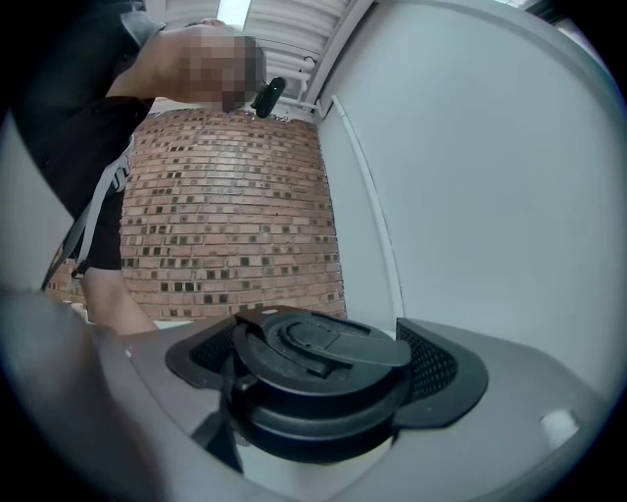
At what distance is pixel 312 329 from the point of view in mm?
89

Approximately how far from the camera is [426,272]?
0.440m

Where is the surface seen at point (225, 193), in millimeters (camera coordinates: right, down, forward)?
(-536, -314, 753)

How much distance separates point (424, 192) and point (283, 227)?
71.2 cm

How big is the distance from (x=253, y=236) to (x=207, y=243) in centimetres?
24.6

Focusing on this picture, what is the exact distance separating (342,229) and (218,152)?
981mm

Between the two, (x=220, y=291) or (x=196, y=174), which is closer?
(x=220, y=291)

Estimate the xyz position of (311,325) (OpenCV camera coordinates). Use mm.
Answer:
(-5, 53, 95)

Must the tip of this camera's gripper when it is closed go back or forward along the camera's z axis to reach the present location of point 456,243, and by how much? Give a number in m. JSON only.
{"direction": "forward", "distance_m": 0.240}

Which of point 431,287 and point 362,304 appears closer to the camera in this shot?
point 431,287

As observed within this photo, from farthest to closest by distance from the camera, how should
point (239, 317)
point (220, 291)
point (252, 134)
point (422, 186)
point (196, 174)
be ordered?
point (252, 134) > point (196, 174) > point (220, 291) > point (422, 186) > point (239, 317)

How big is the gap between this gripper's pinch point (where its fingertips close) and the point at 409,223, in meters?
0.549

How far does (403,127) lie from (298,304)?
98.0 centimetres

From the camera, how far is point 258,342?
7.2 centimetres

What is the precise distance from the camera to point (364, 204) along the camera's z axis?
719 mm

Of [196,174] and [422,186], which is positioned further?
[196,174]

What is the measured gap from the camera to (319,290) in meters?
0.848

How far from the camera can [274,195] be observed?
0.875 m

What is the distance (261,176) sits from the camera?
2.841ft

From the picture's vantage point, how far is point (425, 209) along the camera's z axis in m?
0.436

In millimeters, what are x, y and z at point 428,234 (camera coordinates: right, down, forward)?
(373, -43, 432)

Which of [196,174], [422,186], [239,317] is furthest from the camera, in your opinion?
[196,174]

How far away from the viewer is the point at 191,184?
67.6 cm

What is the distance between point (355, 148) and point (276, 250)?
0.719 meters

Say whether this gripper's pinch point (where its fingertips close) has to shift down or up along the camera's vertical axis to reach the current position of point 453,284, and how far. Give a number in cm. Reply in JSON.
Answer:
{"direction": "down", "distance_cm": 6.0}

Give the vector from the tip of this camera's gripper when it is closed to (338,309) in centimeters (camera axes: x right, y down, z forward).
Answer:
(13.3, 32.6, 76.0)

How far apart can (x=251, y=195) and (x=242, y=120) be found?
777 mm
